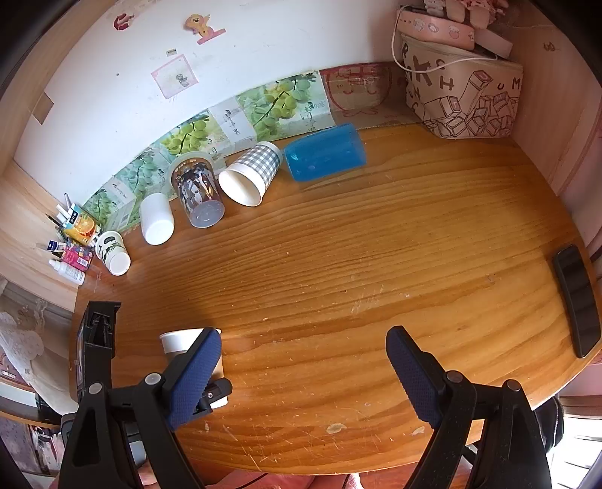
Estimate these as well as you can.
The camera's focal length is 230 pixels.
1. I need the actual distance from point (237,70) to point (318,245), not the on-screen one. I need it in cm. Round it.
It comes to 34 cm.
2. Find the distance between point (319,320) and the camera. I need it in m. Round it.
Maybe 0.24 m.
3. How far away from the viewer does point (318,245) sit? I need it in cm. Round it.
27 cm, roughly.
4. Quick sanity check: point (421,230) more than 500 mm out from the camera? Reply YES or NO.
NO
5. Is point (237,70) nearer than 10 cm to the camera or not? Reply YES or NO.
NO
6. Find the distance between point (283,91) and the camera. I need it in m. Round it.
It's 0.33 m away.
